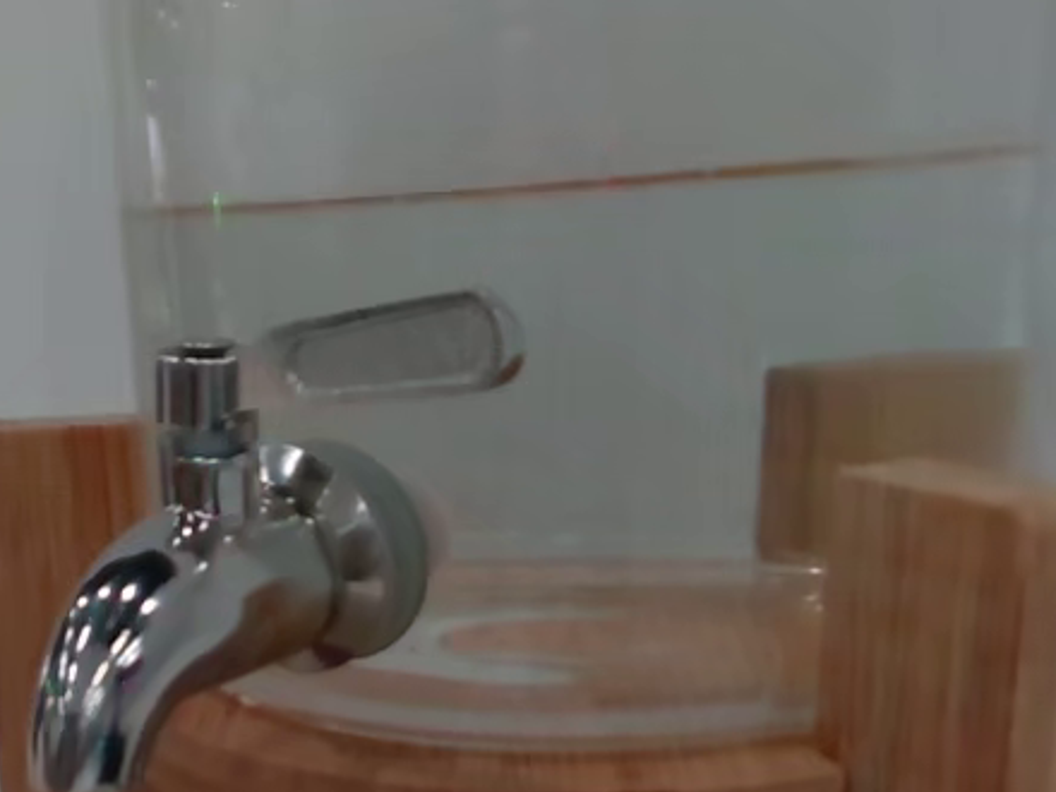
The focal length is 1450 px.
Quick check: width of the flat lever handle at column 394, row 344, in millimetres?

The real width of the flat lever handle at column 394, row 344 is roughly 10 millimetres.

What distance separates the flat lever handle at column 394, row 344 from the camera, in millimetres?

In this image, the depth of the flat lever handle at column 394, row 344 is roughly 161 millimetres.

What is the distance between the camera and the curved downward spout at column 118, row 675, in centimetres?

The curved downward spout at column 118, row 675 sits 17.7 centimetres from the camera.

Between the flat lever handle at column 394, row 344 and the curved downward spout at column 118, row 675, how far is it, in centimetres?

The vector from the curved downward spout at column 118, row 675 to the flat lever handle at column 394, row 344 has a length of 5.3 centimetres.

